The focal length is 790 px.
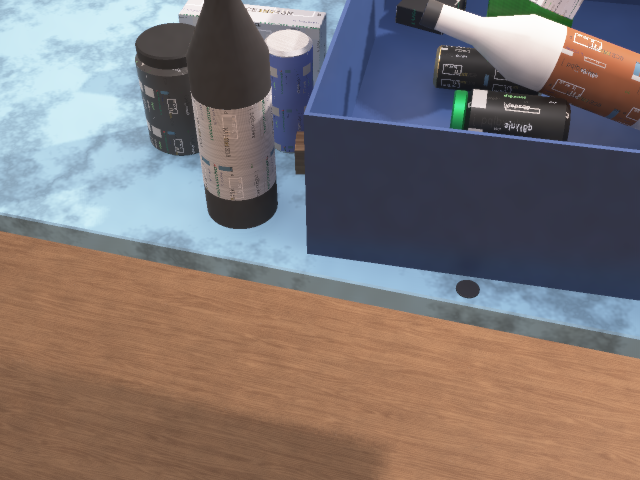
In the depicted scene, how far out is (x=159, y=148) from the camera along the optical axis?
0.910m

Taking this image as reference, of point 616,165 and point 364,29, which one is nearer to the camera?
point 616,165

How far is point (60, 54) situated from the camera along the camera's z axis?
3.533 feet

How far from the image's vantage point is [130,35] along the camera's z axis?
1.112 meters

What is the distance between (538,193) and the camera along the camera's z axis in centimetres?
68.8

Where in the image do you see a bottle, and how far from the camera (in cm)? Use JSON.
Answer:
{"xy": [550, 59], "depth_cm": 84.5}

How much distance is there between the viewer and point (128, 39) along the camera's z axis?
1.104 m

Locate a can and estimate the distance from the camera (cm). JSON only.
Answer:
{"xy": [289, 84], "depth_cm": 84.7}

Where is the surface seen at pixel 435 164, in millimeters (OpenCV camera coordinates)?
(101, -66, 689)

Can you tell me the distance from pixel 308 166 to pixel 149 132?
27.5 cm

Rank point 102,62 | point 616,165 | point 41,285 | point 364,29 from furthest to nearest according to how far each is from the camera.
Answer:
point 41,285 > point 102,62 > point 364,29 > point 616,165

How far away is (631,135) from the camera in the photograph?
93.3 cm

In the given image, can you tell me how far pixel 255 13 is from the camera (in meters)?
0.980

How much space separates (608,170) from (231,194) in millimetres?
356

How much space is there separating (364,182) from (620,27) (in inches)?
23.78

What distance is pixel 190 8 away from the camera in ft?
3.250

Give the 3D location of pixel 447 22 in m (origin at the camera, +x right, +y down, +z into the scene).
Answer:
(0.140, -0.239, 0.867)

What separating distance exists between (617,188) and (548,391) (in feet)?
4.068

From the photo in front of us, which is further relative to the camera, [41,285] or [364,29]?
[41,285]
